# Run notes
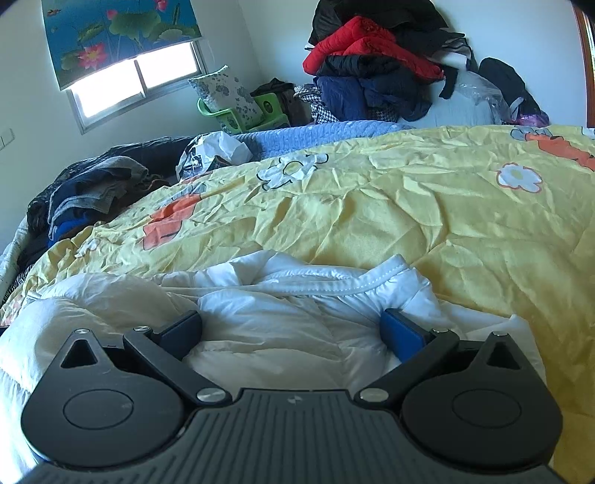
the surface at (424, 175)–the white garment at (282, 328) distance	22.9 cm
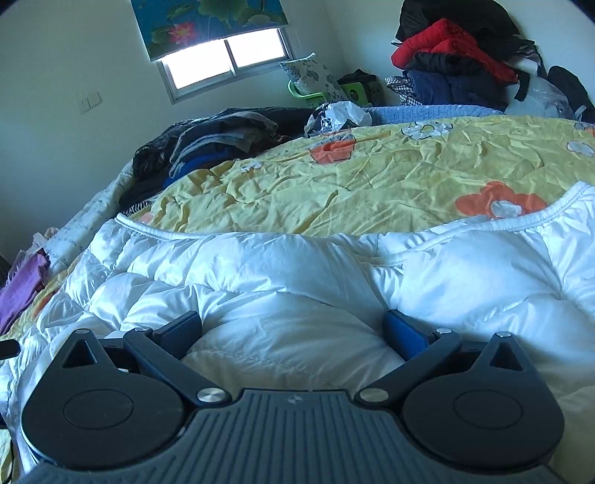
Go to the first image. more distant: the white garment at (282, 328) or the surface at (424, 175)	The surface at (424, 175)
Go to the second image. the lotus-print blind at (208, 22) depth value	154.9 cm
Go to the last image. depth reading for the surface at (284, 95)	208.7 cm
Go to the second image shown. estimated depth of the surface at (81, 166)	147.1 cm
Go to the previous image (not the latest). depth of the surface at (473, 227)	17.7 cm
